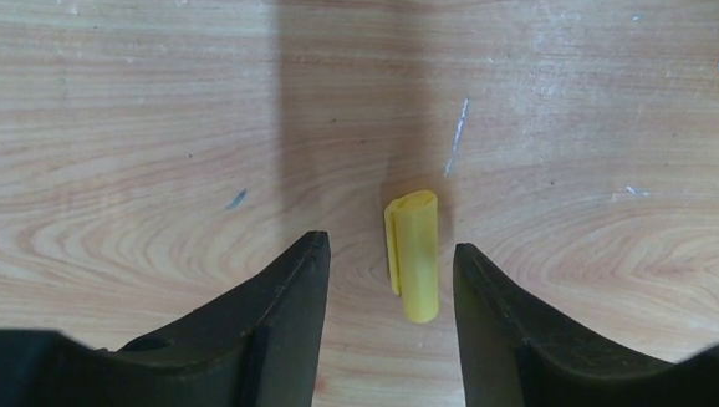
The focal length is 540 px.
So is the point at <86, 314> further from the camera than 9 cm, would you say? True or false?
True
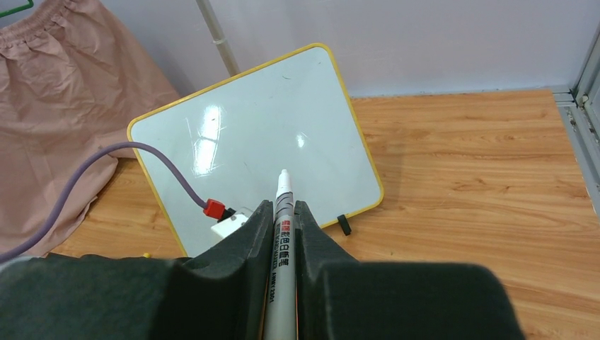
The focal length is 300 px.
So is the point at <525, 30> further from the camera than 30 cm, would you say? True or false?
True
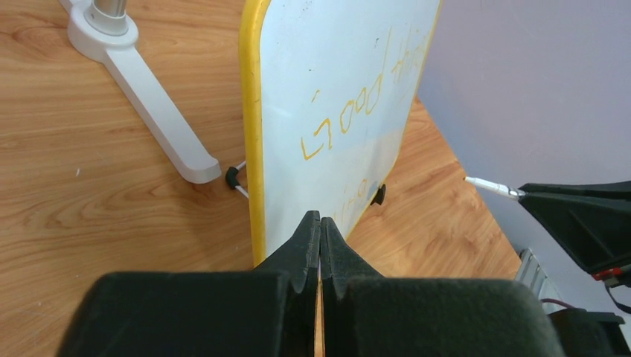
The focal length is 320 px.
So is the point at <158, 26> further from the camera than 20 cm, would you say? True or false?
True
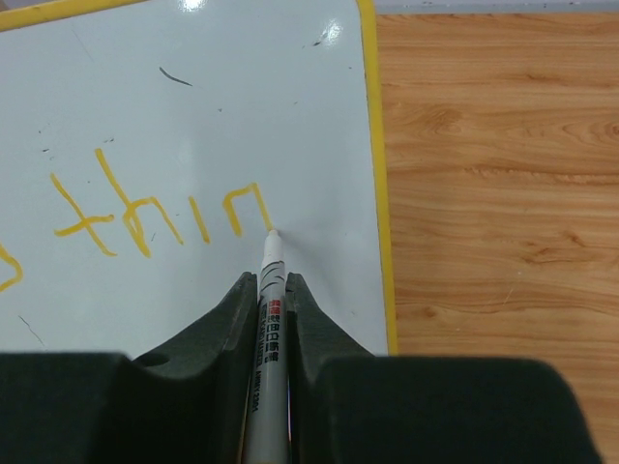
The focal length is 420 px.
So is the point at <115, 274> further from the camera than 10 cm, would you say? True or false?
True
